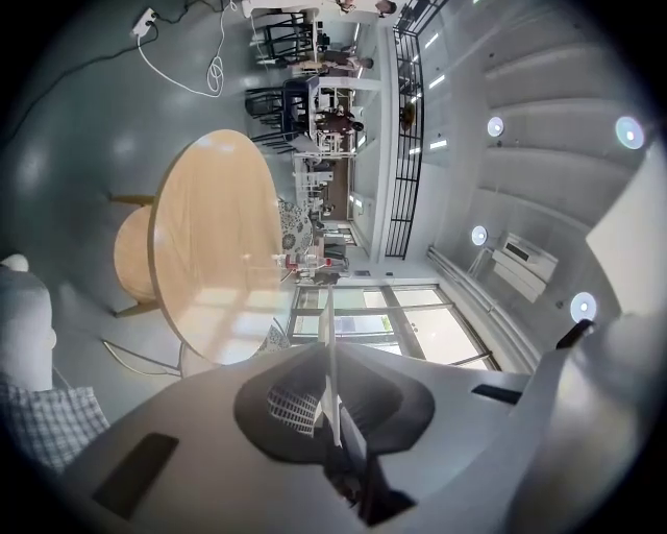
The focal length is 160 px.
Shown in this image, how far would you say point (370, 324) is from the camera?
3070 mm

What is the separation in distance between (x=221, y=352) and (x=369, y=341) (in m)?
2.950

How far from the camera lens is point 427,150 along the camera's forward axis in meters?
3.418

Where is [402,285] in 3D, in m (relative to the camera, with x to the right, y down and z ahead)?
(1.973, 0.518, 4.079)

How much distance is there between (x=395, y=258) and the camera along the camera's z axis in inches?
190.90

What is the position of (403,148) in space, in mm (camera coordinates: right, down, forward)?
(1985, -3215, 3465)

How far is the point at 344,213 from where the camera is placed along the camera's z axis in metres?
6.513

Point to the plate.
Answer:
(328, 344)

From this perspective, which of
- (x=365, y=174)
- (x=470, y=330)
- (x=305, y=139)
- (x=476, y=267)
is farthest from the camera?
(x=365, y=174)

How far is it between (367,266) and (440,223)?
2796 mm

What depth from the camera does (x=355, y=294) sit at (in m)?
3.847

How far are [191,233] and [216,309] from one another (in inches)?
5.49

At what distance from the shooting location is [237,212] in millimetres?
304

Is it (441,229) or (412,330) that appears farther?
(441,229)

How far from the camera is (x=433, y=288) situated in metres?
3.983

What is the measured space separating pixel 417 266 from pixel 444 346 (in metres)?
2.541

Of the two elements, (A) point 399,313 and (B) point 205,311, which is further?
(A) point 399,313

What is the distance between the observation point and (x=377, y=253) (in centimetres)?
468.4
